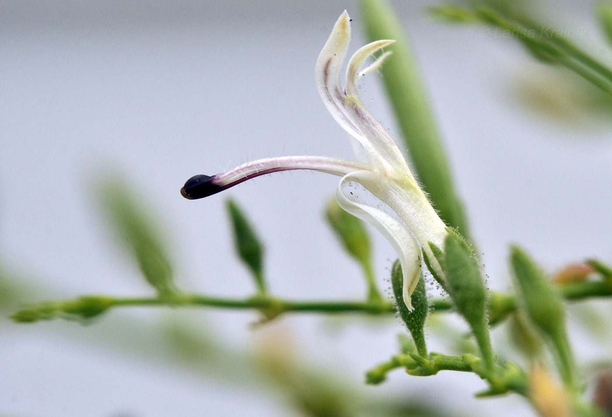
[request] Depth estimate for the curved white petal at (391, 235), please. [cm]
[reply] 4.7
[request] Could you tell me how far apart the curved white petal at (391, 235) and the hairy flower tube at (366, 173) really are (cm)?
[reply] 0.4
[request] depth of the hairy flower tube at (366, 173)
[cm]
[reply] 4.9
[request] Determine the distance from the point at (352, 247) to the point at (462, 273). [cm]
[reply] 2.0
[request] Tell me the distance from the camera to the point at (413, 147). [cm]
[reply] 6.0
